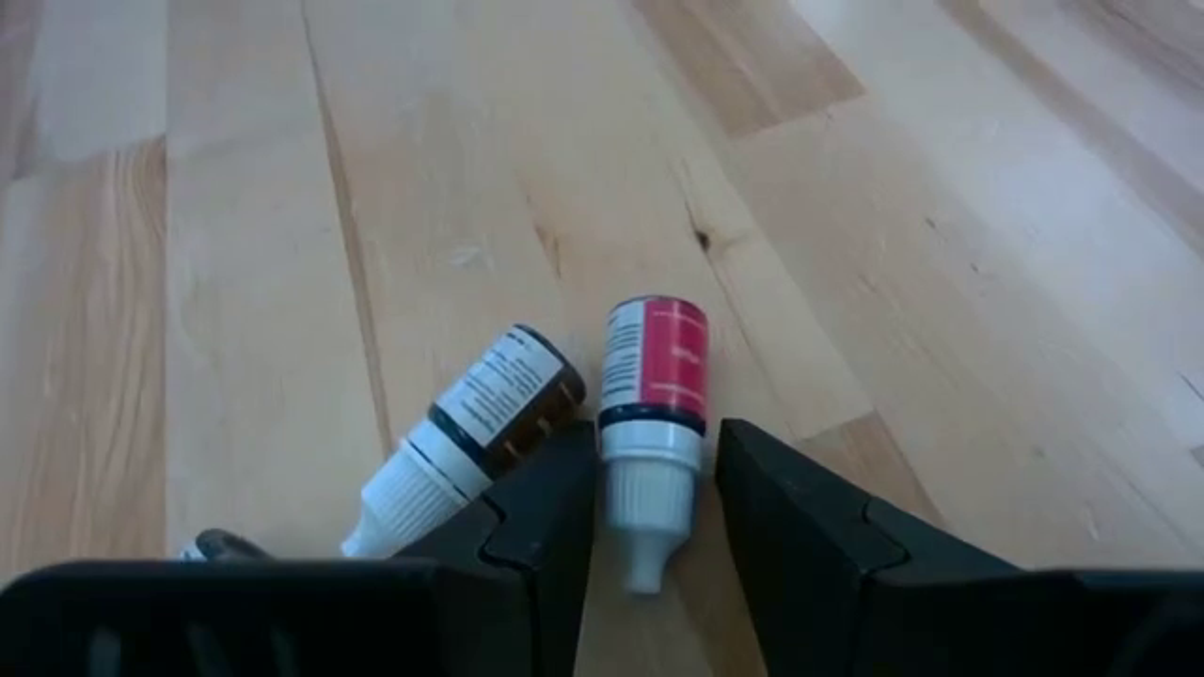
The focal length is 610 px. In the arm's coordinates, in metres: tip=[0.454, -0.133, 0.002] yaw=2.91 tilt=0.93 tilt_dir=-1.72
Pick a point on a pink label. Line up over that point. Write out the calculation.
Pink label: at (674, 320)
Spot straight below the gripper: (662, 450)
Error right in the image: about 0.003 m
Error up in the image: about 0.016 m
Image right, in the arm's axes = (cos(yaw), sin(yaw)) = (cos(2.91), sin(2.91)) = (-0.973, 0.230)
Image up, in the arm's axes = (-sin(yaw), cos(yaw)) = (-0.230, -0.973)
Move = error right * image right + error up * image up = 0.003 * (-0.973, 0.230) + 0.016 * (-0.230, -0.973) = (-0.007, -0.015) m
Target = tip + move = (0.454, -0.133) + (-0.007, -0.015) = (0.447, -0.148) m
Length of the move = sqrt((-0.007)^2 + (-0.015)^2) = 0.017 m
Lined up before the move (within 0.02 m)? 0.017 < 0.02, so yes
